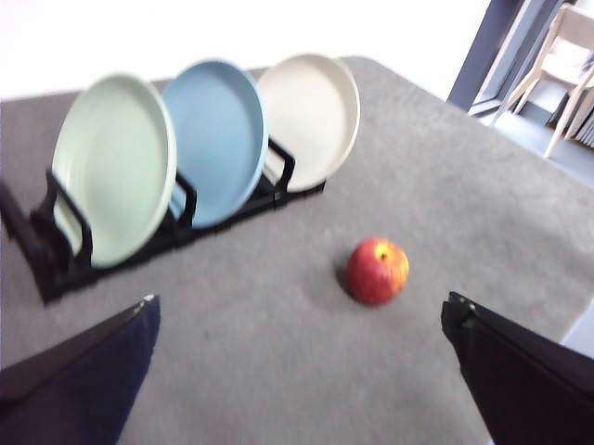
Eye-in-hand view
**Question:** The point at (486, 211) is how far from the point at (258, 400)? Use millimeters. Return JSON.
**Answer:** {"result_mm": 505}

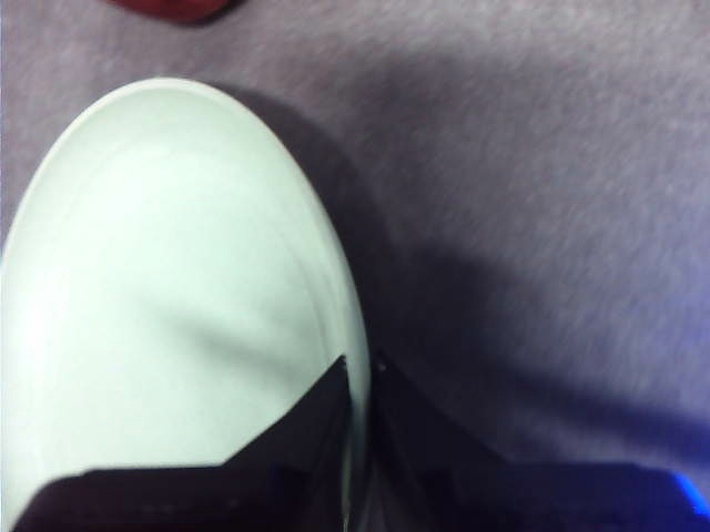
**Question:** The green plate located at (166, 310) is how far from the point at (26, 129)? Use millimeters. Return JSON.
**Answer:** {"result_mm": 143}

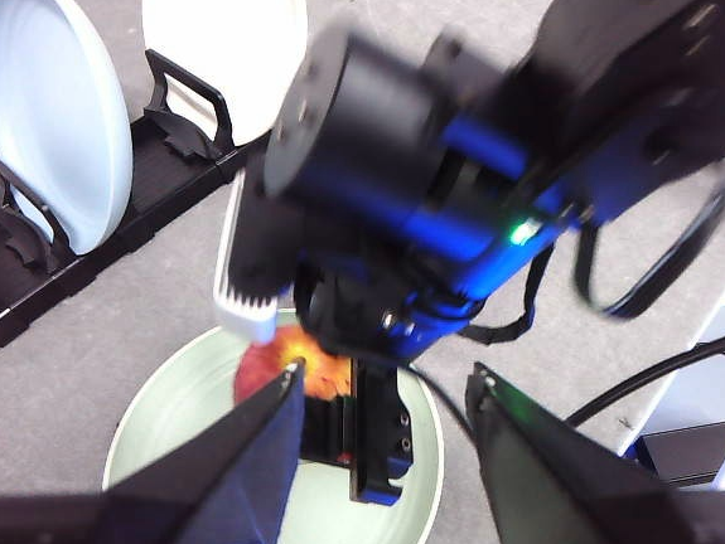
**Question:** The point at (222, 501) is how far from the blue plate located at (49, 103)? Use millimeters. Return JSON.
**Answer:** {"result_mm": 450}

